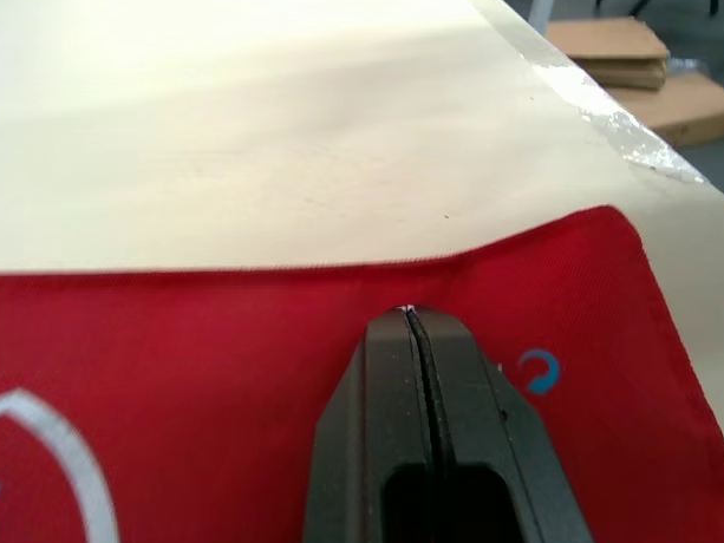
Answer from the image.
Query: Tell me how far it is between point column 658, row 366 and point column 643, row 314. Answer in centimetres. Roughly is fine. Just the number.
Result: 1
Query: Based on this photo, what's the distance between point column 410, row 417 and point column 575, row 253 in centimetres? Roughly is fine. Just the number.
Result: 6
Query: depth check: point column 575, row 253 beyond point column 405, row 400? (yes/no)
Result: Yes.
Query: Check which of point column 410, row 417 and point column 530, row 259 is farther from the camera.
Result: point column 530, row 259
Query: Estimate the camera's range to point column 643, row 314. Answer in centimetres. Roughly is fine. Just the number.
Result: 10
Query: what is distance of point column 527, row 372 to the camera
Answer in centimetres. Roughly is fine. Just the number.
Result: 9
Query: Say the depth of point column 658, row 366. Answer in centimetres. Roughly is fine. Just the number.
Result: 9
